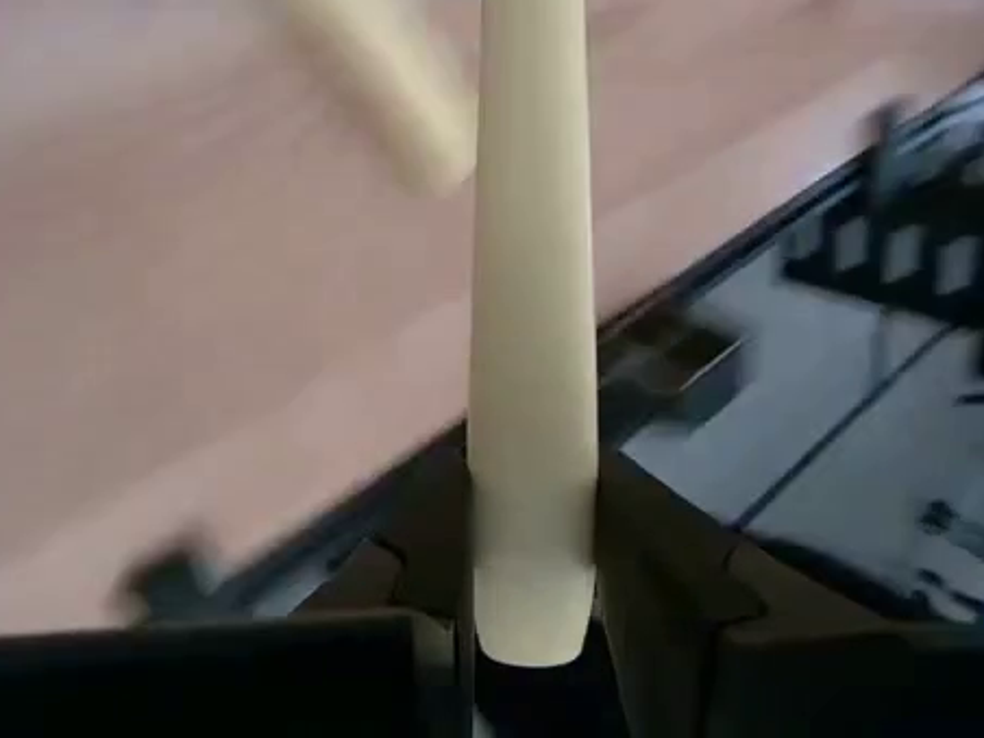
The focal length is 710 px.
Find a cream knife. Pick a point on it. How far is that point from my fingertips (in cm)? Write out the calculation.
Where the fingertips would meet: pixel (532, 477), depth: about 11.0 cm
Cream knife: pixel (532, 281), depth: about 9.3 cm
Ahead = object depth - fingertip depth = 9.3 - 11.0 = -1.7 cm
Right of the fingertips: about -0.2 cm
Down from the fingertips: about -2.8 cm
Distance = sqrt(ahead^2 + right^2 + down^2) = sqrt((-1.7)^2 + (-0.2)^2 + (-2.8)^2) = 3.3 cm
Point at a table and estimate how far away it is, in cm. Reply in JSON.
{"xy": [27, 325], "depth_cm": 16.9}
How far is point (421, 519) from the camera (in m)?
0.08
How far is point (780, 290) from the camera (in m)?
0.40
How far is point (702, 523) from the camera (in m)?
0.08
